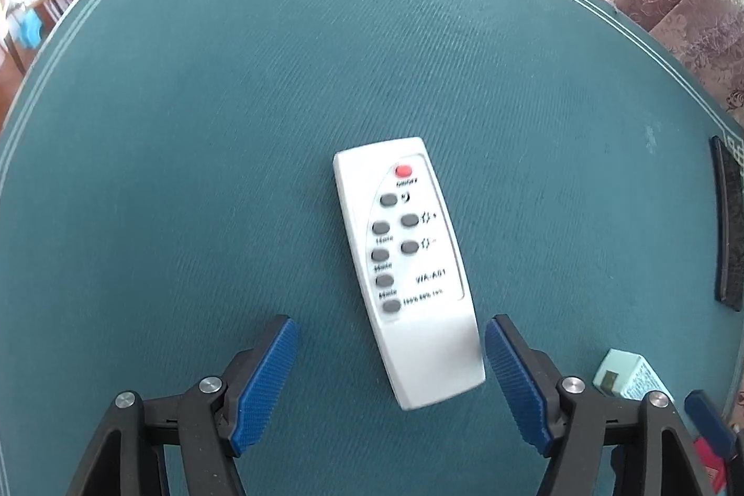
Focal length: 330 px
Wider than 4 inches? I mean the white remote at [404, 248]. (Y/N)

N

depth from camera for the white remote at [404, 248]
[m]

0.126 meters

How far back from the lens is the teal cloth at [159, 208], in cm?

13.0 centimeters

